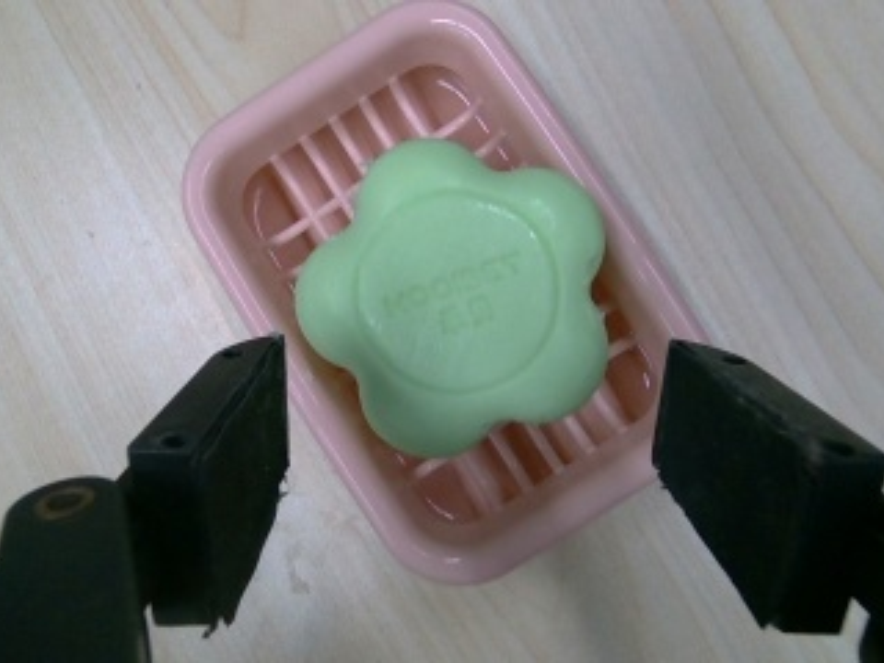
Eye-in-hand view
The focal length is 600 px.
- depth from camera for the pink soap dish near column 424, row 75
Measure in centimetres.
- 14.4 cm.
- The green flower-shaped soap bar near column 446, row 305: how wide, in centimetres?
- 5.7 cm.
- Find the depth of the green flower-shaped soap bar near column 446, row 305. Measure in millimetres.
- 111 mm.
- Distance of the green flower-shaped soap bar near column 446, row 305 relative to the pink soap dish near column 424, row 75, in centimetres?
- 6.6 cm.
